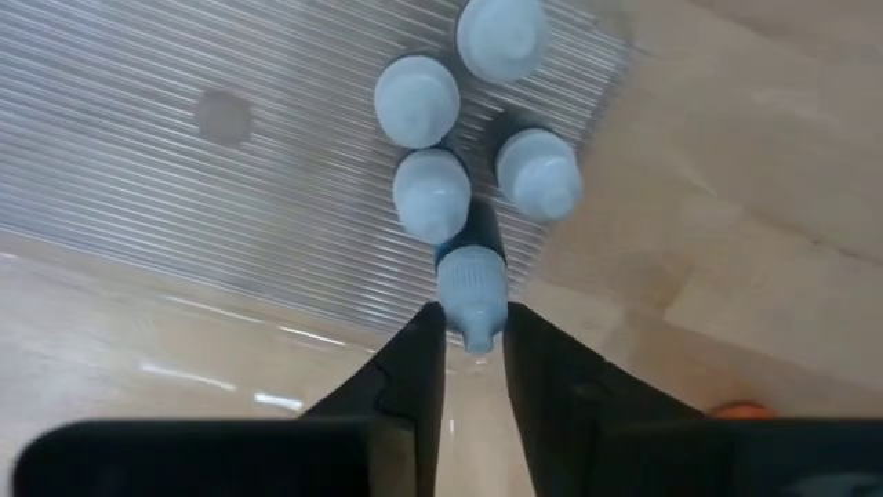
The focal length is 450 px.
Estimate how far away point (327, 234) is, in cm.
14.4
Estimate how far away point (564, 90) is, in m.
0.124
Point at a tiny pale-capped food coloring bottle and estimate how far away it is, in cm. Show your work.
Location: (473, 282)
Edge pixels: (437, 278), (506, 275)
Apparent size = √((506 − 437)² + (278 − 275)²) = 69 px
True size ≈ 1.6 cm
Depth = focal length × true size ÷ apparent size = 450 × 1.6 ÷ 69 = 10.4 cm
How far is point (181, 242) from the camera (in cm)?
14.5
